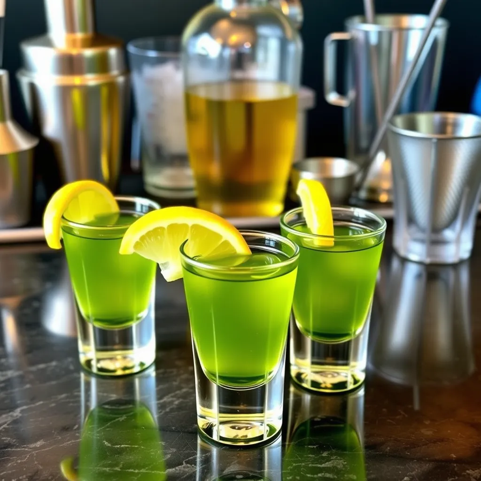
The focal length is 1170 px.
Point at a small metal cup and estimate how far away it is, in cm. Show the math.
Pixel: (327, 175)
Opposite edges: (291, 171), (355, 181)
Size in the image = sqrt((355 - 291)**2 + (181 - 171)**2) = 65 px
True size ~ 4.4 cm
Depth = focal length * true size / size in the image = 1170 * 4.4 / 65 = 79.2 cm
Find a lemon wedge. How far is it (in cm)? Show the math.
Pixel: (175, 231)
Opposite edges: (122, 239), (243, 237)
Size in the image = sqrt((243 - 122)**2 + (239 - 237)**2) = 121 px
True size ~ 5.7 cm
Depth = focal length * true size / size in the image = 1170 * 5.7 / 121 = 55.1 cm
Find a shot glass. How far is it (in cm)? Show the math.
Pixel: (241, 337)
Opposite edges: (235, 443), (246, 232)
Size in the image = sqrt((246 - 235)**2 + (443 - 232)**2) = 211 px
True size ~ 9.9 cm
Depth = focal length * true size / size in the image = 1170 * 9.9 / 211 = 54.9 cm
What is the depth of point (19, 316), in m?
0.672
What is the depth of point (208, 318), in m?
0.545
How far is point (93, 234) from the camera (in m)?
0.587
